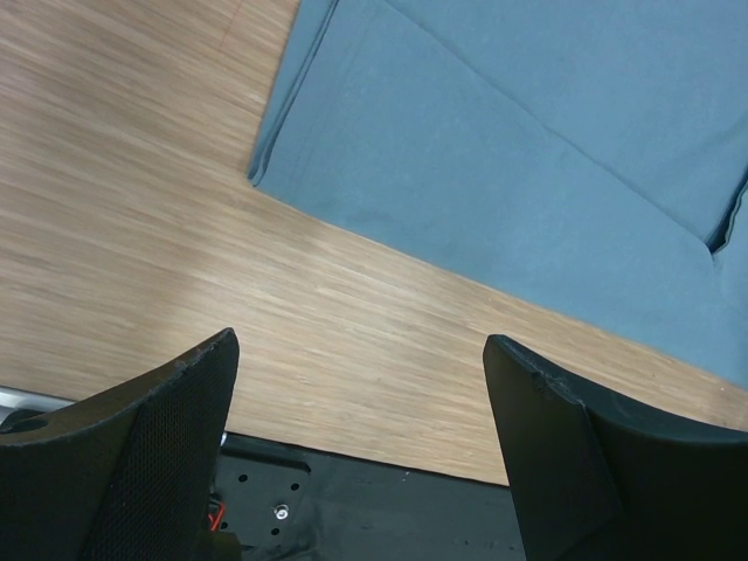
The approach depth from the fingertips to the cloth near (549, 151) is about 21.6 cm.
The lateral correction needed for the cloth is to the right.
